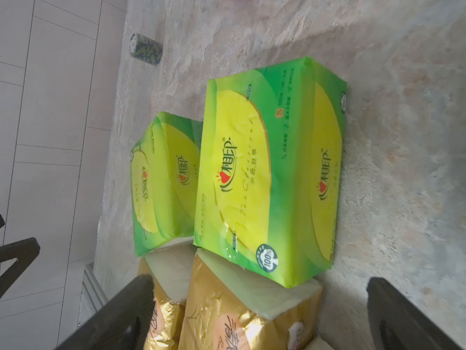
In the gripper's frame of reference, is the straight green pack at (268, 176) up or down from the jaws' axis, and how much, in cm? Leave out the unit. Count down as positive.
-0.5
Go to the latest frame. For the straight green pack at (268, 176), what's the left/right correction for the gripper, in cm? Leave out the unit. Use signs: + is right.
0.5
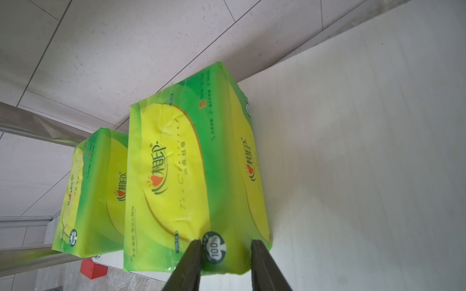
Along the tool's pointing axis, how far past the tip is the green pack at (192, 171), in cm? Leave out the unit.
2.6
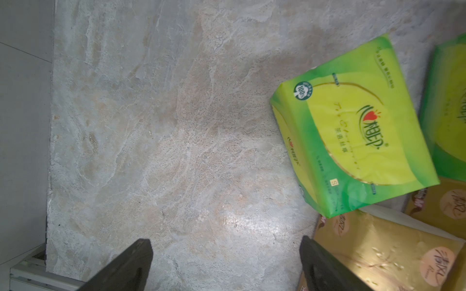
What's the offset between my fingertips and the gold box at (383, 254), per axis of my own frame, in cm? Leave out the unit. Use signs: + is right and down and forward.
[13.4, 4.8, 2.4]
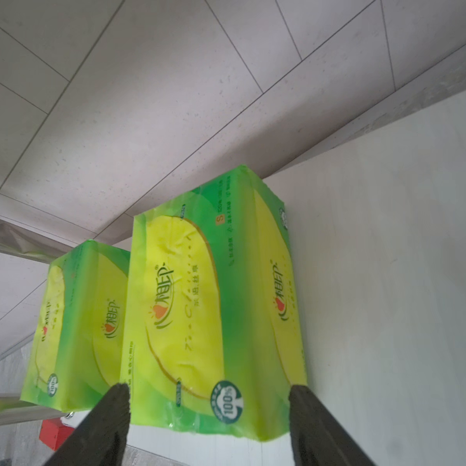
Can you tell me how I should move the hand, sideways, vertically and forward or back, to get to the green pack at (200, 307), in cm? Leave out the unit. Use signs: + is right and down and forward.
[-0.4, -0.1, 4.5]
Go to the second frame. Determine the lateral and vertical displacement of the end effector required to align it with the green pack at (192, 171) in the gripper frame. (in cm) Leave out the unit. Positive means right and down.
[-2.2, -3.1]
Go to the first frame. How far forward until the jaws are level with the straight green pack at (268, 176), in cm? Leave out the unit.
6.9
